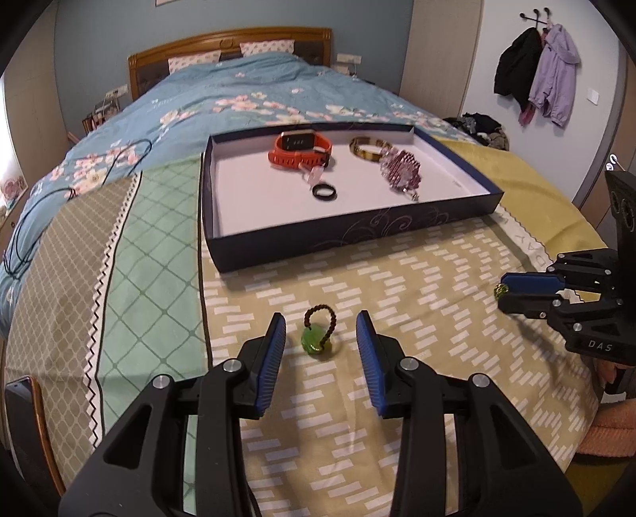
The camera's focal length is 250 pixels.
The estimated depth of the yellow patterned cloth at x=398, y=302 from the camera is fifteen centimetres.
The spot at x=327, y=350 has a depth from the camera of thirteen centimetres.
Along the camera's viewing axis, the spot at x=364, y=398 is eleven centimetres out.
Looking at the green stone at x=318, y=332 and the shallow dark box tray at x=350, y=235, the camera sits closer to the green stone.
